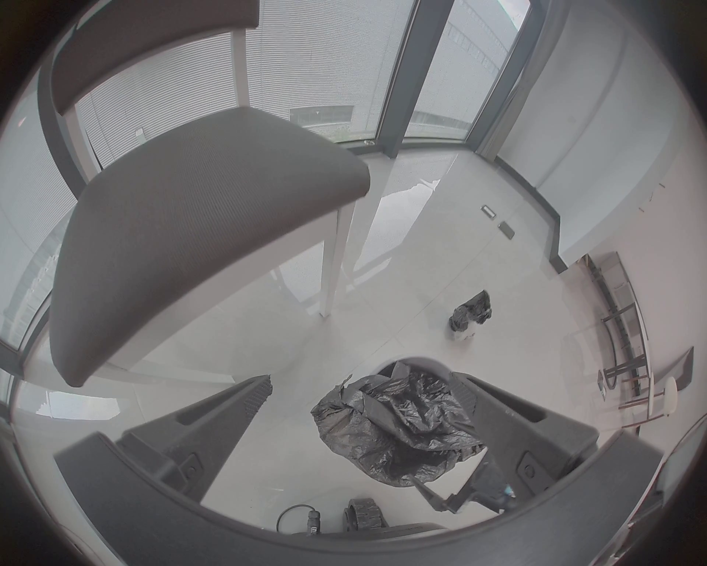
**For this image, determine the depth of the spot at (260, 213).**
0.128 m

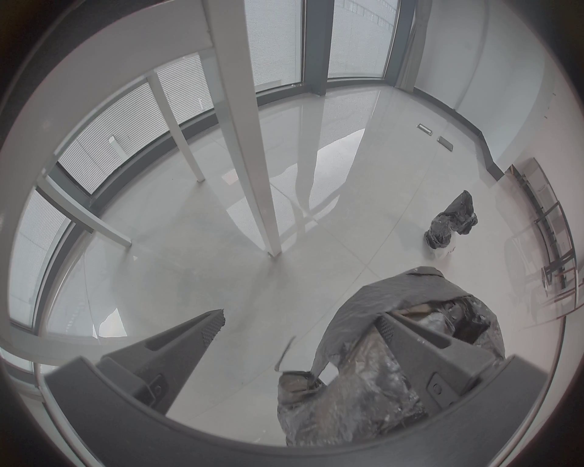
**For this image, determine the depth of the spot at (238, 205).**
0.430 m

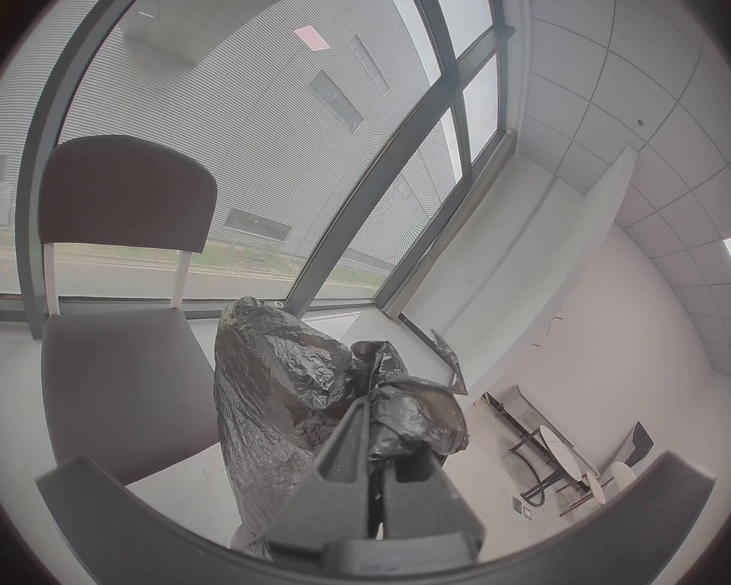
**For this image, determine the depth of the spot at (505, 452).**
1.545 m

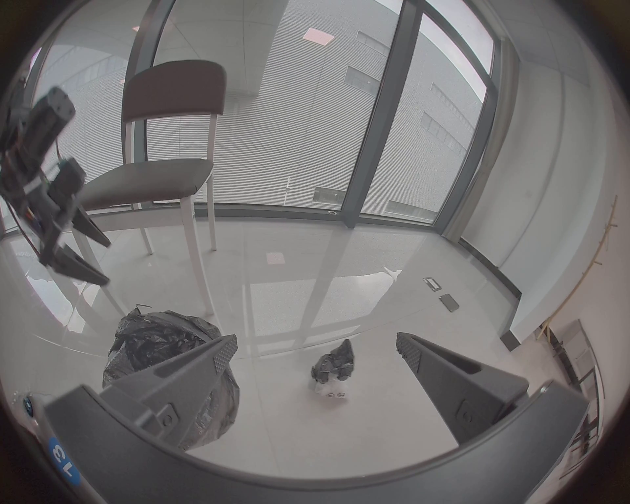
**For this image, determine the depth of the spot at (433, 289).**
0.952 m

